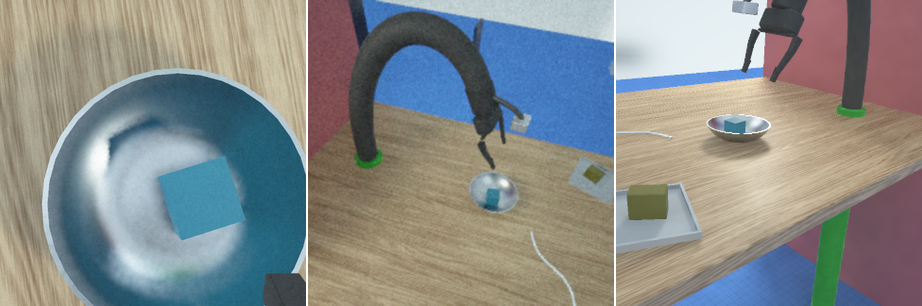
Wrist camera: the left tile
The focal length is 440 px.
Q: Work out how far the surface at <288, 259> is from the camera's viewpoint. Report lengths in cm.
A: 25
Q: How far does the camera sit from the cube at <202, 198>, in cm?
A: 24
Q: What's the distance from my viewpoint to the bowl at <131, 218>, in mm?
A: 271
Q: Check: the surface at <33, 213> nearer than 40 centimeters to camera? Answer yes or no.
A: yes
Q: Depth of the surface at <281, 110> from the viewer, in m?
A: 0.28
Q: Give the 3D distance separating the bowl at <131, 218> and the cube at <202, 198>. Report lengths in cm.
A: 5
